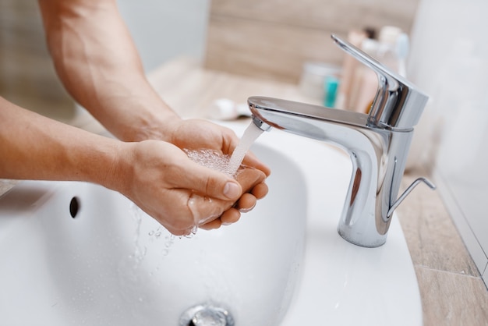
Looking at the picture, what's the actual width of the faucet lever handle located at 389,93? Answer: 40 millimetres.
